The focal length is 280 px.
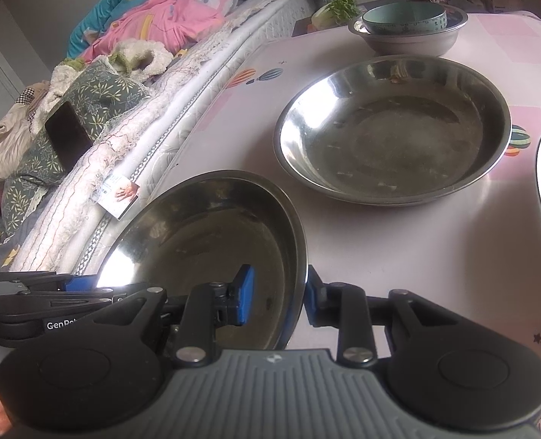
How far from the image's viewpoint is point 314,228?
202 millimetres

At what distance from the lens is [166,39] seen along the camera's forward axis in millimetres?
656

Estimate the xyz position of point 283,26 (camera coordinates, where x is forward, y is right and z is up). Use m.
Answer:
(0.931, 0.050, 0.758)

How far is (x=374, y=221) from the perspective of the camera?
0.600 ft

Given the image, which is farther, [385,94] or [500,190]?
[385,94]

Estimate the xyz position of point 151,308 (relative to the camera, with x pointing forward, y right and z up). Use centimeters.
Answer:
(7.7, -3.6, -2.7)

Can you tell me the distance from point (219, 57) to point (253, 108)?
0.347m

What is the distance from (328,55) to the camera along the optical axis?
14.60 inches

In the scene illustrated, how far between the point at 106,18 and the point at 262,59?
843mm

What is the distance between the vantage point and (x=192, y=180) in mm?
210

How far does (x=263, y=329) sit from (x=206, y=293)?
2.74 inches

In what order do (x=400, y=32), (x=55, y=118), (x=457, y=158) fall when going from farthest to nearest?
(x=55, y=118) → (x=400, y=32) → (x=457, y=158)

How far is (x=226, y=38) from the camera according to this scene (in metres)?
0.616

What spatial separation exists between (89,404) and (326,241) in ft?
0.564

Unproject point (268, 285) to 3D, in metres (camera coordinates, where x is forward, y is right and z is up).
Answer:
(0.161, -0.001, -0.038)

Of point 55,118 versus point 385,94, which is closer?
point 385,94

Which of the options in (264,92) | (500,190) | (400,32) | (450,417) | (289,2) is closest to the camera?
(450,417)

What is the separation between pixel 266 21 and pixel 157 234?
0.883 m

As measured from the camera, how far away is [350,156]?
0.736ft

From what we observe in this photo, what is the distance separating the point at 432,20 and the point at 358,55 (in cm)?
13.0

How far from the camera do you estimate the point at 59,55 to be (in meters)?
2.148

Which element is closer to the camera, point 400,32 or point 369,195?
point 369,195

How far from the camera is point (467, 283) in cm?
13.0
